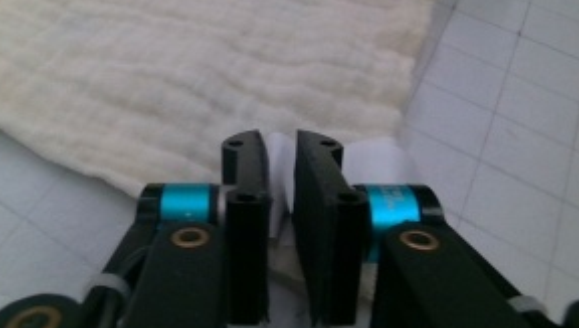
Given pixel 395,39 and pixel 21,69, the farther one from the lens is pixel 395,39.
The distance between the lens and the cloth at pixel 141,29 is 13.8 centimetres.
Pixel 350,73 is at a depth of 14.2 centimetres.
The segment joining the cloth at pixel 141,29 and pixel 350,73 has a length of 7.0 centimetres.
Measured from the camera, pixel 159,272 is 6.1 centimetres away.
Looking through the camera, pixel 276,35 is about 14.5 centimetres away.
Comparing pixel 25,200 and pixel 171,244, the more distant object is pixel 25,200.
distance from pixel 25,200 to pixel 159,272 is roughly 6.6 centimetres
